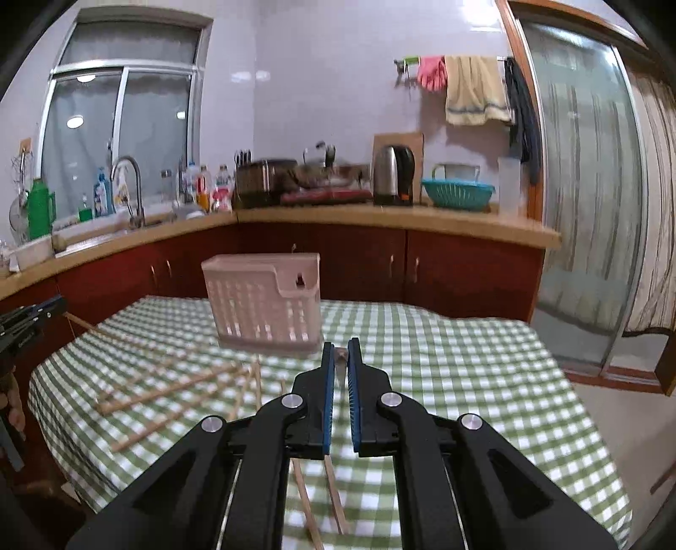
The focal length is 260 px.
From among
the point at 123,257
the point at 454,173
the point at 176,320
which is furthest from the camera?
the point at 454,173

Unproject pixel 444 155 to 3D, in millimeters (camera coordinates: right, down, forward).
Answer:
(470, -587, 994)

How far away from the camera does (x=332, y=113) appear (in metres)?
1.206

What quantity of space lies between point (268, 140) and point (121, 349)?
158.2cm

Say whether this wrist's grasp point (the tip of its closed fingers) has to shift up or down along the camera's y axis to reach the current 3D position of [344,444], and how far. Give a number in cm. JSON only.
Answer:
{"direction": "down", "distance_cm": 12.9}

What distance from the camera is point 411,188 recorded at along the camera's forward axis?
2.664ft

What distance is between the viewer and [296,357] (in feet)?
1.285

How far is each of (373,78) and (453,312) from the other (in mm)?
1206

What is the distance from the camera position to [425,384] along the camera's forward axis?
1.051 ft

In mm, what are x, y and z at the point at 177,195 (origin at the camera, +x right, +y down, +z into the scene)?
(-914, -515, 1192)

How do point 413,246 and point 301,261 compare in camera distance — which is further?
point 413,246

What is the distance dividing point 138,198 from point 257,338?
1.141 meters

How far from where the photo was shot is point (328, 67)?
1.106m

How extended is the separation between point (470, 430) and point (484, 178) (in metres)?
1.166

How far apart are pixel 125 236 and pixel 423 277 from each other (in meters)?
0.925

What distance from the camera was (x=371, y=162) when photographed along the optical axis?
3.920 ft

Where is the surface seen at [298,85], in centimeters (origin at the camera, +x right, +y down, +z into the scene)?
(-25.6, -124.9, 124.5)

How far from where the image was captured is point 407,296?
71.5 centimetres

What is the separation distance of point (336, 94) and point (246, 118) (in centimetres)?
72.3

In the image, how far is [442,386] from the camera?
313mm

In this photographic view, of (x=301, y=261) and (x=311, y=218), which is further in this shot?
(x=311, y=218)

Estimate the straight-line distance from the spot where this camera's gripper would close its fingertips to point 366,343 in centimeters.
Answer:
30.5

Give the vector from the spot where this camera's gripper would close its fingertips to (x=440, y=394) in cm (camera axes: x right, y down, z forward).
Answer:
(13.0, 10.3, 16.9)

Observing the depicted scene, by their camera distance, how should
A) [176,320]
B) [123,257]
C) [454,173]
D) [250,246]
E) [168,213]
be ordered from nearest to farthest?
[176,320] → [123,257] → [454,173] → [250,246] → [168,213]

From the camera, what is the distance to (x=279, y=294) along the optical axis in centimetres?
35.8

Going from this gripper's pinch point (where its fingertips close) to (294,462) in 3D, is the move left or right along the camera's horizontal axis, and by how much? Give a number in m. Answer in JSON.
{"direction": "left", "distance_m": 0.046}

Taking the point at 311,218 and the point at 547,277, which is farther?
the point at 547,277
